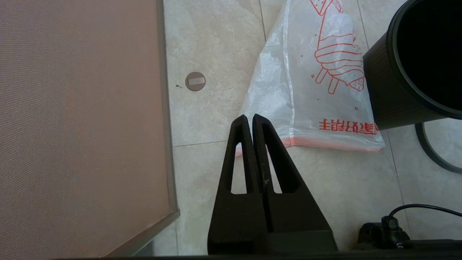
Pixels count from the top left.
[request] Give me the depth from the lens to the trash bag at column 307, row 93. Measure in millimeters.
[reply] It's 577 millimeters away.
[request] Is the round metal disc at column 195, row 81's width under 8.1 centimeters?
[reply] yes
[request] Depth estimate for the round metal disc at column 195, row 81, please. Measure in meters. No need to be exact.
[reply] About 0.70 meters from the camera.
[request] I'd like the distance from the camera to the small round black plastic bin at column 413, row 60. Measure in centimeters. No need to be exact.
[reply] 60 centimeters or so.
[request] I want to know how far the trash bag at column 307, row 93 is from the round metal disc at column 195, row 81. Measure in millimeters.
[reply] They're about 321 millimeters apart.
